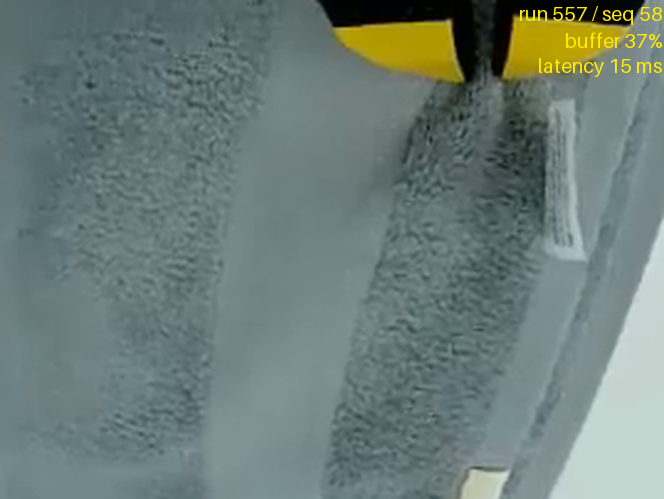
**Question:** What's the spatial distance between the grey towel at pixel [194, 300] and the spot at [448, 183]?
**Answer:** 73 mm

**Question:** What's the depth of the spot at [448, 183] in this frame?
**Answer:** 125 mm

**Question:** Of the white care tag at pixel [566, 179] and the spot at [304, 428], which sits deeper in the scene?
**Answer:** The spot at [304, 428]

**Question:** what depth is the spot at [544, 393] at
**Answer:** 148 mm

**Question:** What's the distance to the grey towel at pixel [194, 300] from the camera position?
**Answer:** 139 mm

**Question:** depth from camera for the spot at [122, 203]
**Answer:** 131 mm

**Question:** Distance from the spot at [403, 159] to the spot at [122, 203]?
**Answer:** 74 mm

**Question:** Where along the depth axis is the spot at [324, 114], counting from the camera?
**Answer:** 122 mm

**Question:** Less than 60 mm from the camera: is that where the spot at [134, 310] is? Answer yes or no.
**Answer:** No

